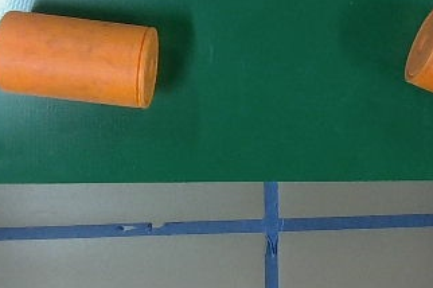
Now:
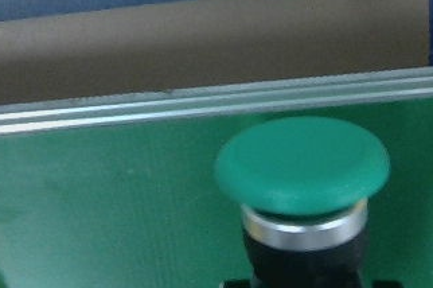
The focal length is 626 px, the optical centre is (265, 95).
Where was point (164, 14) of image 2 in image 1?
out of view
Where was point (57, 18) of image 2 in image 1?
out of view
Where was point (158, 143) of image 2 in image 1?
out of view
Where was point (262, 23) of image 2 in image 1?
out of view
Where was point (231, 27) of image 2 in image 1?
out of view
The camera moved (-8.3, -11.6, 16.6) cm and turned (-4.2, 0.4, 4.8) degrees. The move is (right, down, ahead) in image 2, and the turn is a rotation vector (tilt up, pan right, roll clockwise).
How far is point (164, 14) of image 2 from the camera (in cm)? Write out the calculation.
Same point in image 1: out of view, so can't triangulate
Depth ≈ 23.8 cm
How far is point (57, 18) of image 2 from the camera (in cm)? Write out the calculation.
Same point in image 1: out of view, so can't triangulate
Depth ≈ 23.8 cm
